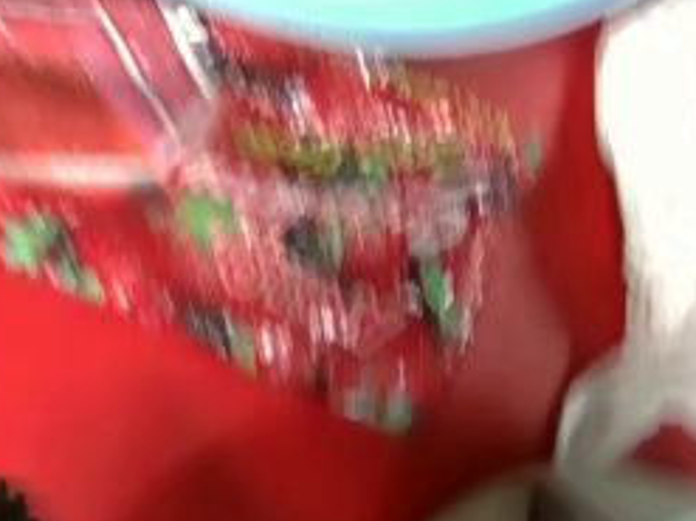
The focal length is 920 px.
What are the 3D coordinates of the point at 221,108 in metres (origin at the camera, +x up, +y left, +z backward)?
(0.023, 0.019, -0.134)

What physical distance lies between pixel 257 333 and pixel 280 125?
1.41 inches

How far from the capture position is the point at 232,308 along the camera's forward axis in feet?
0.491

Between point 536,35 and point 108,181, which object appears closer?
point 108,181

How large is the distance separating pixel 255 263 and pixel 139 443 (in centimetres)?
3.6

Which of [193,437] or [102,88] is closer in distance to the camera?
[102,88]

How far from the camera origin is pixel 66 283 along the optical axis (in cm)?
13.7

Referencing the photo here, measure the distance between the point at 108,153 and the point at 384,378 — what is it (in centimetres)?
6.5

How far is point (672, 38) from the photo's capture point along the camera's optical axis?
160mm

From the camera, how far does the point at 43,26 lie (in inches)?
4.80

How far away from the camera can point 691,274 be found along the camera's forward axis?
0.173 meters

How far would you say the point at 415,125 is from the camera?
151 millimetres

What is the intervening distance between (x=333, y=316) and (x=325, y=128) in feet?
0.109

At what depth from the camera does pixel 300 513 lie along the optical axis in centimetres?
16.7

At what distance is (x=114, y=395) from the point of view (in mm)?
148

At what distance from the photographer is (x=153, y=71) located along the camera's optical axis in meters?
0.128

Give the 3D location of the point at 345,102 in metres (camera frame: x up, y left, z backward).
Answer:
(0.025, 0.001, -0.143)

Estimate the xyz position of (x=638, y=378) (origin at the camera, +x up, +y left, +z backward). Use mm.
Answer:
(-23, -56, -185)

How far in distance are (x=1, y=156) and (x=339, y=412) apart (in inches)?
2.94

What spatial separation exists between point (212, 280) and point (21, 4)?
2.03 inches
